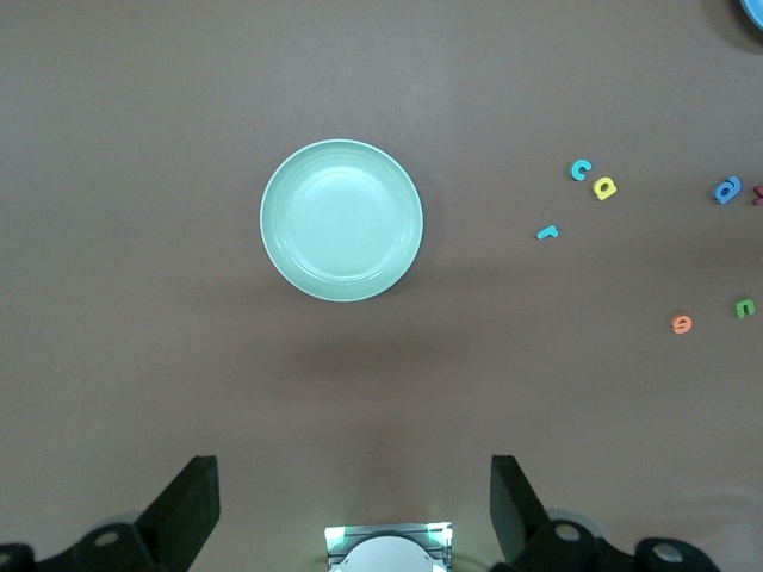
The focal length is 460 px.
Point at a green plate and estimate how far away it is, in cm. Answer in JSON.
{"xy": [340, 211], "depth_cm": 58.0}
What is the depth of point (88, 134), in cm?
55.4
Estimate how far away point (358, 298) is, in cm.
58.7
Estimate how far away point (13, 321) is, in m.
0.611
